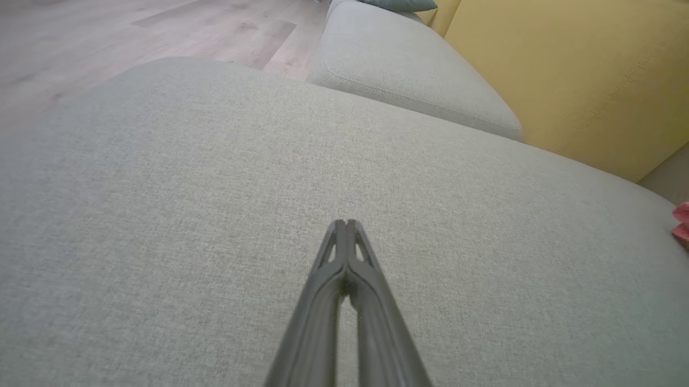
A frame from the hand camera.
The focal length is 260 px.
depth to point x=516, y=113 = 746 mm.
point x=166, y=313 observed depth = 143 mm.
camera-to-point x=175, y=220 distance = 178 mm.
